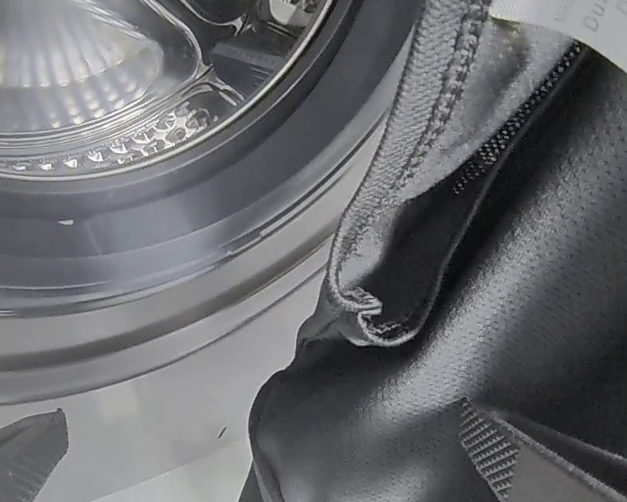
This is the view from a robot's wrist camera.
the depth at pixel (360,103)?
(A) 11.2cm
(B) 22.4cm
B
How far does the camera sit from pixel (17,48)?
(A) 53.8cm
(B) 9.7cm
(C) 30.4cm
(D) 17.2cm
C
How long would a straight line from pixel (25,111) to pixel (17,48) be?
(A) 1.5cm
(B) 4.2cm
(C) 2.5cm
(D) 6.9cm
D
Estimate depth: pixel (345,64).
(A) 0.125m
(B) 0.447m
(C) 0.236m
C
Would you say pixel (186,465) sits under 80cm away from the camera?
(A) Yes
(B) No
A
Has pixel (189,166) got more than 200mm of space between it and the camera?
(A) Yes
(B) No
A
